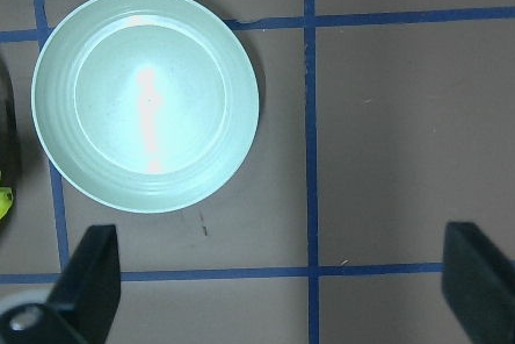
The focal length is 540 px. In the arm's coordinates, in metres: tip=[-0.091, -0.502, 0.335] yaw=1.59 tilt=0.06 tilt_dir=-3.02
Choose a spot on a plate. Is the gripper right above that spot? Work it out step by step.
Plate: pixel (145, 87)
Going straight down, the gripper lands at: (265, 92)
Gap right in the picture ~ -0.107 m
Gap up in the picture ~ 0.006 m
Picture right, in the arm's axes = (cos(yaw), sin(yaw)) = (cos(1.59), sin(1.59)) = (-0.019, 1.000)
Picture up, in the arm's axes = (-sin(yaw), cos(yaw)) = (-1.000, -0.019)
Move = gap right * picture right + gap up * picture up = -0.107 * (-0.019, 1.000) + 0.006 * (-1.000, -0.019) = (-0.004, -0.107) m
Goal = tip + move = (-0.091, -0.502) + (-0.004, -0.107) = (-0.095, -0.609) m
Length of the move = sqrt((-0.004)**2 + (-0.107)**2) = 0.107 m
Lined up (within 0.02 m)? 0.107 >= 0.02, so no
